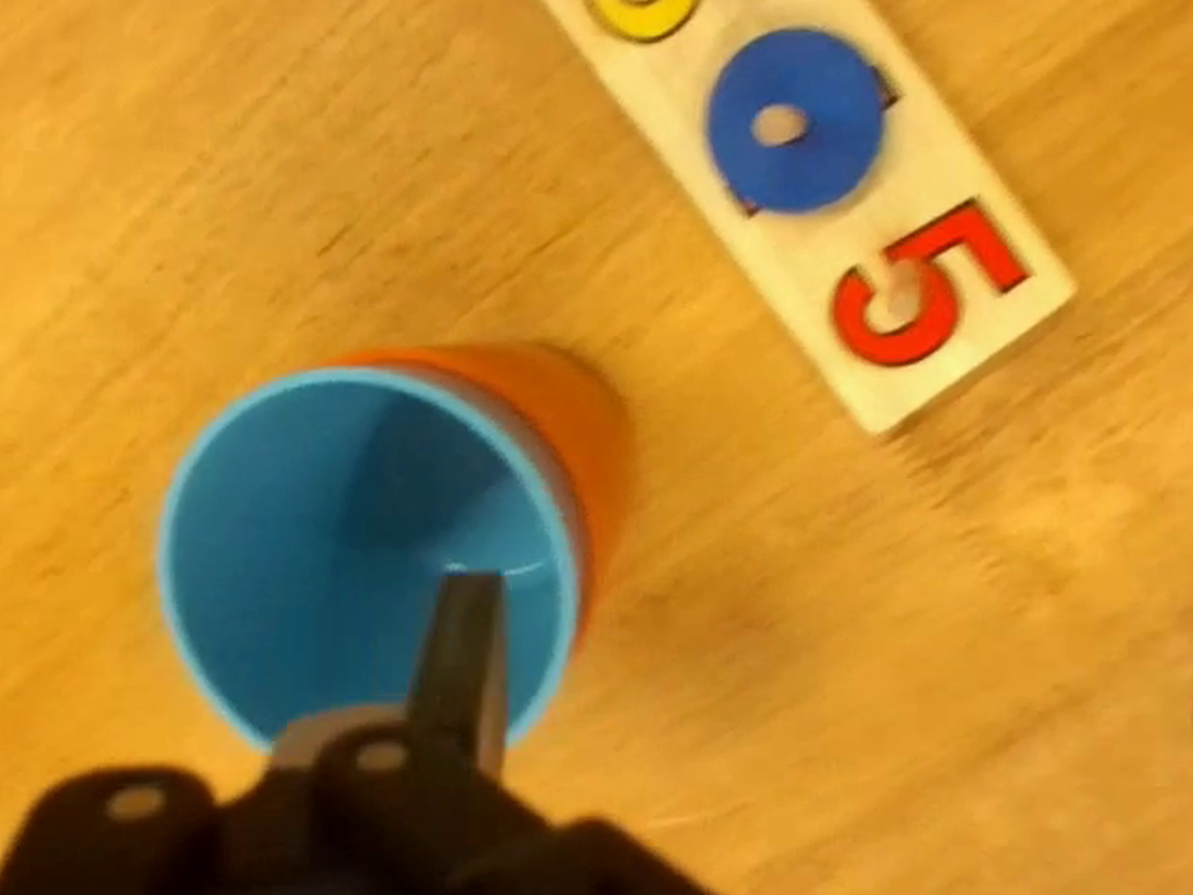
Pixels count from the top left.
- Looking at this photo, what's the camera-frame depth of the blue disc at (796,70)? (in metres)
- 0.287 m
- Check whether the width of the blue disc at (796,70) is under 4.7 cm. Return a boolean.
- True
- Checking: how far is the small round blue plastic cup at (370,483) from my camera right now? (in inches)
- 13.2 in
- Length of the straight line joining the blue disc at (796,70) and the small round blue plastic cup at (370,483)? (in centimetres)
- 13.9 cm
